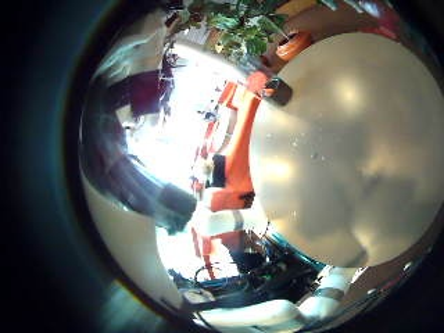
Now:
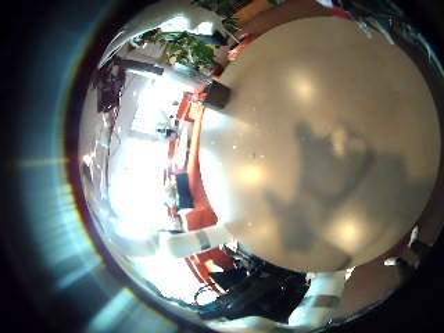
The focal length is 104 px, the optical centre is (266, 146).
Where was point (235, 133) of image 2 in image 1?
[296, 132]
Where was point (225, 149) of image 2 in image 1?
[282, 143]
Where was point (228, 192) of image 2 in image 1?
[279, 182]
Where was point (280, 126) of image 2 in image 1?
[344, 137]
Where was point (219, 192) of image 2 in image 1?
[268, 180]
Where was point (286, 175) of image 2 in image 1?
[341, 178]
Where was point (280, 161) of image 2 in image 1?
[339, 165]
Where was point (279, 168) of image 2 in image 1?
[336, 171]
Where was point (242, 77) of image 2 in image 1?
[305, 80]
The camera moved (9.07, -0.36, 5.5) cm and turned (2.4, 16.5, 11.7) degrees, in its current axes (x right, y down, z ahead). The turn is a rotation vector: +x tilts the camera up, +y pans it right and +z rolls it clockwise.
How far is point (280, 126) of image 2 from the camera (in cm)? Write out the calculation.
In image 1: (344, 137)
Lens distortion: too large to triangulate
Depth by eye ≈ 23.2 cm
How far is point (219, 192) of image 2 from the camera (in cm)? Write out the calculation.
In image 1: (268, 180)
Lens distortion: too large to triangulate
Depth by eye ≈ 33.3 cm
